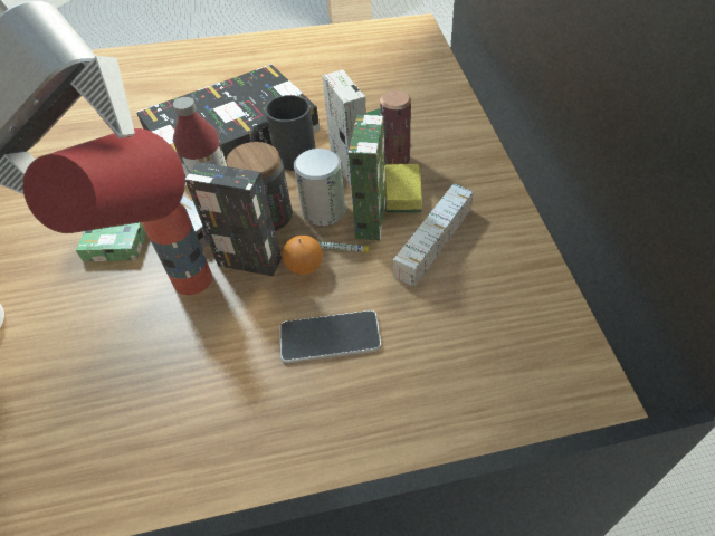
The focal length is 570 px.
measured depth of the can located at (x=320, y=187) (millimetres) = 896
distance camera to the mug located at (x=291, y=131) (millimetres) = 993
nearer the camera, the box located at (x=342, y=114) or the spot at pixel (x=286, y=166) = box located at (x=342, y=114)
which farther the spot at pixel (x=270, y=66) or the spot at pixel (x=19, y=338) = spot at pixel (x=270, y=66)
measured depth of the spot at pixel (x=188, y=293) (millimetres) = 886
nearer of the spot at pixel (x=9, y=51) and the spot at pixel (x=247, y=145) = spot at pixel (x=9, y=51)
